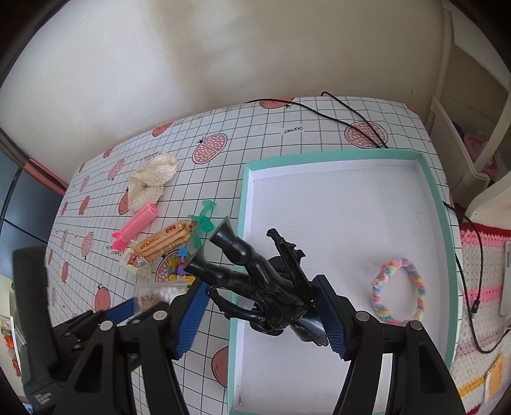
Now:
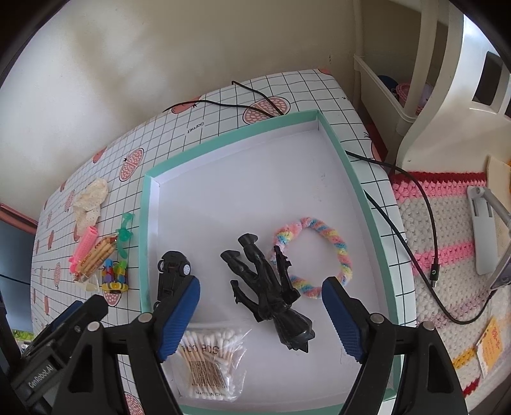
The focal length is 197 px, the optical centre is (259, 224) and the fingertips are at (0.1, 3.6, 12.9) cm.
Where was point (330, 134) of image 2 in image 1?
[429, 177]
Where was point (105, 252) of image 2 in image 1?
[179, 239]
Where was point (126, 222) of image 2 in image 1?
[206, 210]
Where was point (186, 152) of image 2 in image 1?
[290, 155]
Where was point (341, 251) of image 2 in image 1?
[421, 297]
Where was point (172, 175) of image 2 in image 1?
[270, 173]
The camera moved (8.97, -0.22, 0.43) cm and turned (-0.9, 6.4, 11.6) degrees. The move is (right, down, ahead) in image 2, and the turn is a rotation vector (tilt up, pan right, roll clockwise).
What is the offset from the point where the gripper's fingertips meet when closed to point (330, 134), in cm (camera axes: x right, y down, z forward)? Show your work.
In image 1: (429, 177)
Lens distortion: too large to triangulate
Estimated depth ≈ 16.9 cm
Right of the camera ≈ 7.0 cm
Down from the camera ≈ -8.9 cm
Offset = (right, down, depth) − fingertips = (7.0, -8.9, 16.9) − (0.1, 3.6, 12.9) = (6.9, -12.5, 4.0) cm
If I closed now, would that point be between the fingertips? no
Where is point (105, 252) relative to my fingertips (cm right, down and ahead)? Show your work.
In image 1: (179, 239)
Lens distortion: too large to triangulate
Estimated depth ≈ 19.5 cm
Right of the camera ≈ -19.8 cm
Down from the camera ≈ 3.6 cm
Offset = (right, down, depth) − fingertips = (-19.8, 3.6, 19.5) − (0.1, 3.6, 12.9) = (-19.9, 0.0, 6.6) cm
If I closed now, would that point be between the fingertips? no
